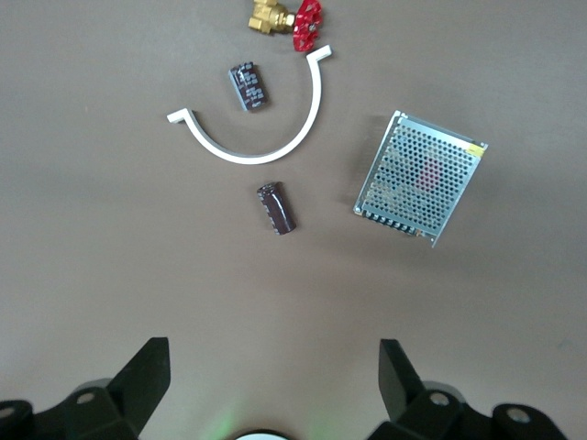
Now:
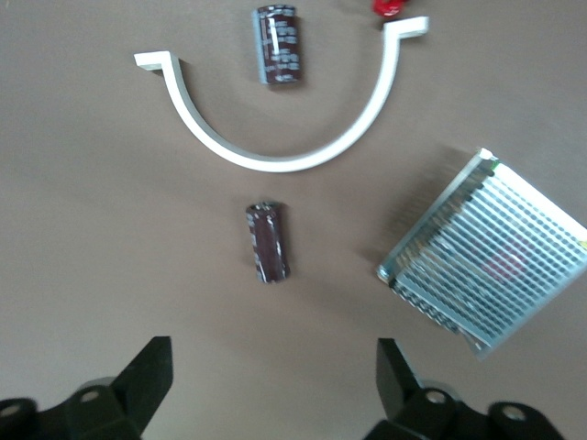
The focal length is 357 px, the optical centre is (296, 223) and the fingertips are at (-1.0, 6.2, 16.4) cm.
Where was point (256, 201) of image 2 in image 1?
[262, 184]
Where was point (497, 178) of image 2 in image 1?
[403, 126]
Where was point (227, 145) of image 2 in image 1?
[234, 154]
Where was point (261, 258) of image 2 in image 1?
[273, 219]
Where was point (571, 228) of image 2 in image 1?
[460, 144]
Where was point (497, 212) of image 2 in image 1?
[411, 148]
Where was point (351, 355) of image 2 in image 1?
[352, 272]
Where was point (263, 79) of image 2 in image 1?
[245, 108]
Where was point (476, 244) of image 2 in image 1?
[405, 172]
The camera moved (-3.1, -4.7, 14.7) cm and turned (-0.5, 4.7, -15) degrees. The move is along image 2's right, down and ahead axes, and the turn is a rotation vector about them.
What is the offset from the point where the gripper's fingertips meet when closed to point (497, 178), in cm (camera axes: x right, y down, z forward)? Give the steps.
Match in image 1: (403, 126)
Lens distortion: small
Without the rotation = (403, 126) rotated by (0.5, -4.7, 15) degrees = (393, 152)
Shift in x = 393 − 497 = -104 px
Pixels from centre = 393 − 296 = 97 px
Depth = (focal length × move right − pixels from centre × move ahead) ÷ shift = (357 × (-3.1) − 97 × 14.7) ÷ (-104) = (-1106.7 − 1425.9) ÷ (-104) = -2532.6 ÷ (-104) = 24.4 cm
Right of the camera ≈ 13.9 cm
Down from the camera ≈ -3.2 cm
Offset = (right, down, depth) − fingertips = (13.9, -3.2, 24.4) − (-1.0, 6.2, 16.4) = (14.9, -9.4, 8.0) cm
Would the fingertips close on that exact spot? no
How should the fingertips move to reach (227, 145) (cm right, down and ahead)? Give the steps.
Match in image 1: (234, 154)
Lens distortion: small
Without the rotation = (234, 154) rotated by (0.5, -4.7, 15) degrees = (224, 132)
Shift in y = 132 − 145 = -13 px
Pixels from centre = 132 − 223 = -91 px
Depth = (focal length × move down − pixels from centre × move ahead) ÷ shift = (357 × (-4.7) − (-91) × 14.7) ÷ (-13) = (-1677.9 − (-1337.7)) ÷ (-13) = -340.2 ÷ (-13) = 26.2 cm
Right of the camera = (x − centre x) × depth ÷ focal length = (227 − 296) × 26.2 ÷ 357 = -5.1 cm
Down from the camera = (y − centre y) × depth ÷ focal length = (145 − 223) × 26.2 ÷ 357 = -5.7 cm
Offset = (right, down, depth) − fingertips = (-5.1, -5.7, 26.2) − (-1.0, 6.2, 16.4) = (-4.1, -11.9, 9.8) cm
Would the fingertips close on that exact spot? no
